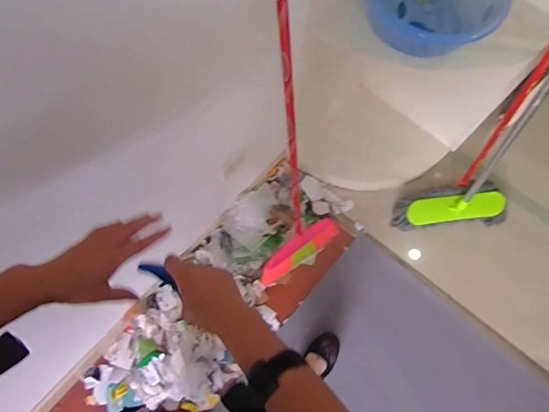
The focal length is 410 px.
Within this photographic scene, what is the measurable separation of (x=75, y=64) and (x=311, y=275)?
1168 mm

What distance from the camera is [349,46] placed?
40.39 inches

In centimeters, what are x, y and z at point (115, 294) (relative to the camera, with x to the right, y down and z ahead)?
(-21.4, 11.9, 55.1)

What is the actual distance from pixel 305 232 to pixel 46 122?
40.31 inches

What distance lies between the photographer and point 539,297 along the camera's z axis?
1521 millimetres

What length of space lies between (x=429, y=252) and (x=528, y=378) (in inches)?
20.42

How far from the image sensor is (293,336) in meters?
1.402

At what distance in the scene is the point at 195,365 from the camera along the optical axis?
1311 mm

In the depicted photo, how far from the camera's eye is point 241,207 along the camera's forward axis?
151.2cm

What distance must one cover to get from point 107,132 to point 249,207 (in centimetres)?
94.8

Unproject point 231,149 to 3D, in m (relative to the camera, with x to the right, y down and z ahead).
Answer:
(-0.122, -0.159, 1.147)

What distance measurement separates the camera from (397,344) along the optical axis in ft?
4.934

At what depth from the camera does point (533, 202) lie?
1.616 m

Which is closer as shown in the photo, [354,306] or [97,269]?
[97,269]

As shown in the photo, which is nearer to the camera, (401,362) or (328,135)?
(401,362)

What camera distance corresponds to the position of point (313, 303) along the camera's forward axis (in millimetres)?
1463

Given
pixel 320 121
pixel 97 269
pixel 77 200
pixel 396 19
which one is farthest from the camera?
pixel 320 121

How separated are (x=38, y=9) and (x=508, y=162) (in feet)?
5.663

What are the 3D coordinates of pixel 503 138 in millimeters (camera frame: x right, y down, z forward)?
(708, -209, 1265)

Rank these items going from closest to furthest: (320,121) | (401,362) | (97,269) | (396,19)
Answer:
(97,269) → (396,19) → (401,362) → (320,121)

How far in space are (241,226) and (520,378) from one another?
1070 millimetres

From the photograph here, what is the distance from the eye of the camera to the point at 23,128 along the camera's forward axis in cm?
51.4

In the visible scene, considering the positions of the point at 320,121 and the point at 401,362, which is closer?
the point at 401,362
